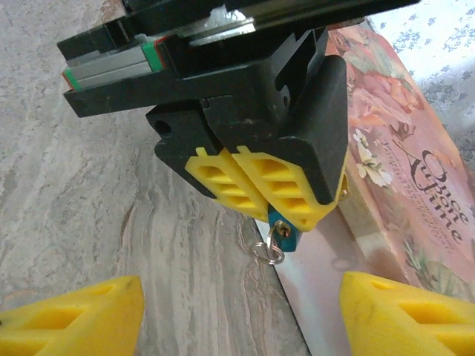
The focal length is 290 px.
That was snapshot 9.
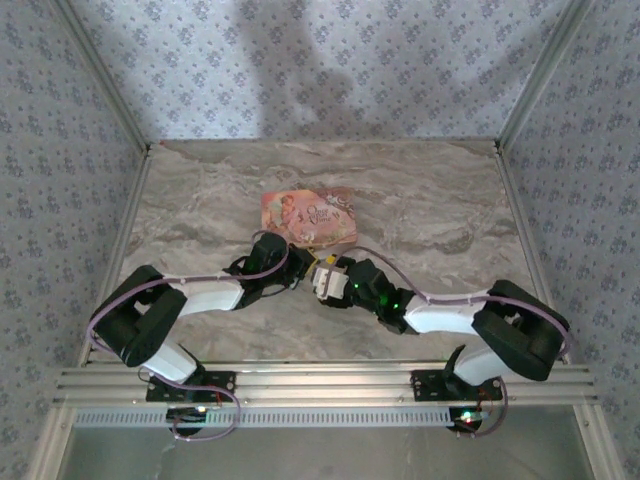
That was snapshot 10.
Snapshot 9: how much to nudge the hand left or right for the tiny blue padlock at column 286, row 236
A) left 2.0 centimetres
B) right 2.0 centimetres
B) right 2.0 centimetres
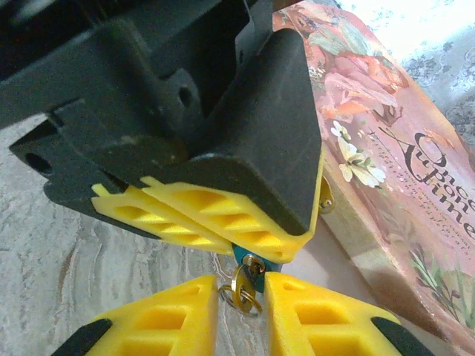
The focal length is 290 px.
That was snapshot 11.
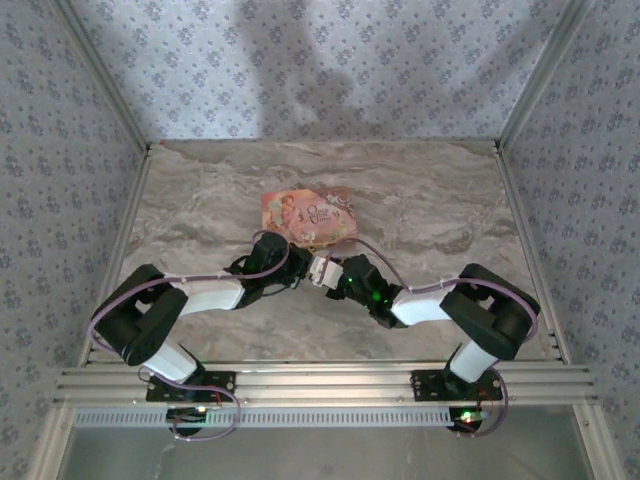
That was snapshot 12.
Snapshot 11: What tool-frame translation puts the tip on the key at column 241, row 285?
Left 0.0 centimetres; up 0.1 centimetres; back 0.0 centimetres
